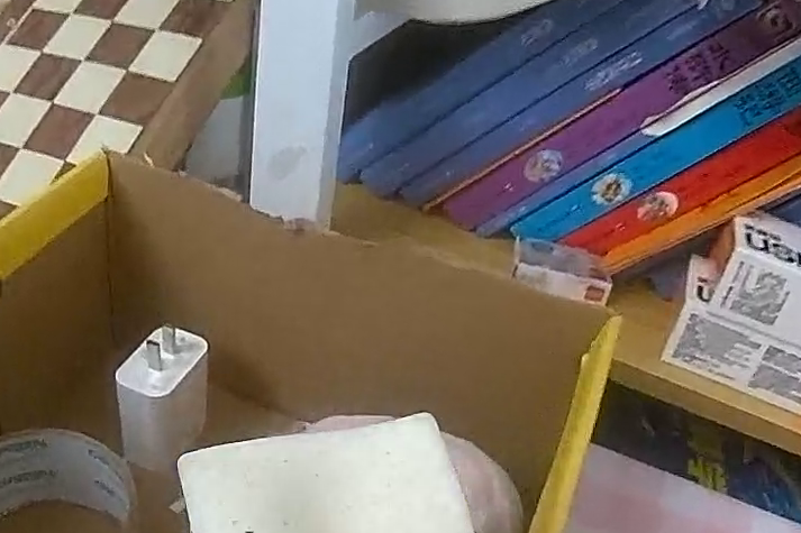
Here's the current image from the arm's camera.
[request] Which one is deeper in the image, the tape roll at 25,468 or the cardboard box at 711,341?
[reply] The cardboard box sits farther back.
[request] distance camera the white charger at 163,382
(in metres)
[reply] Somewhere near 0.354 m.
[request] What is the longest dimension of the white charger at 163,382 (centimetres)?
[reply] It measures roughly 6.6 cm.
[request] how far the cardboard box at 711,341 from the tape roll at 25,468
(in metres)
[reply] Just about 0.336 m.
